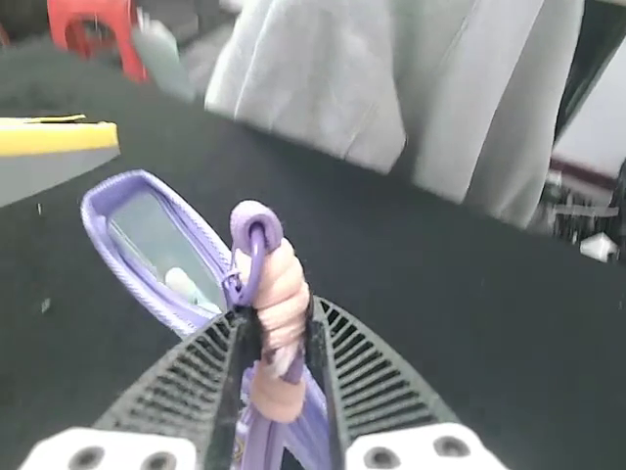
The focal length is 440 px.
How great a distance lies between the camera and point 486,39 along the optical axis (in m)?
0.558

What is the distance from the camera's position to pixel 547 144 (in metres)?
0.800

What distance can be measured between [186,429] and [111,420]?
0.014 meters

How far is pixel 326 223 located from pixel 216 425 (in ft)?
1.195

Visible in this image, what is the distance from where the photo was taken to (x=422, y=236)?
440 mm

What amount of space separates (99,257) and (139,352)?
0.109 m

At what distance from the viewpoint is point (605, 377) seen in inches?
13.95

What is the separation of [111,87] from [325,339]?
571mm

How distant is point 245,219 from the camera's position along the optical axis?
0.119 m

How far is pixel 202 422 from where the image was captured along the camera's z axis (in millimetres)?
84

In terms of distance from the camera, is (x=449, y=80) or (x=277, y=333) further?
(x=449, y=80)

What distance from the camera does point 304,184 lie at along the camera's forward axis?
0.481 m

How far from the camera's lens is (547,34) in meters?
0.626

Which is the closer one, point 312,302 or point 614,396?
point 312,302

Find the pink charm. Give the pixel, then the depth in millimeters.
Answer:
(279, 295), 125 millimeters

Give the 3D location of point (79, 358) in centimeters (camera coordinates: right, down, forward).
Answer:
(-17.7, 9.9, 34.5)

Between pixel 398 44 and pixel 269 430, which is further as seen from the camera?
pixel 398 44

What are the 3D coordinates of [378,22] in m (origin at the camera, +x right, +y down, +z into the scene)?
(0.077, -0.230, 0.491)
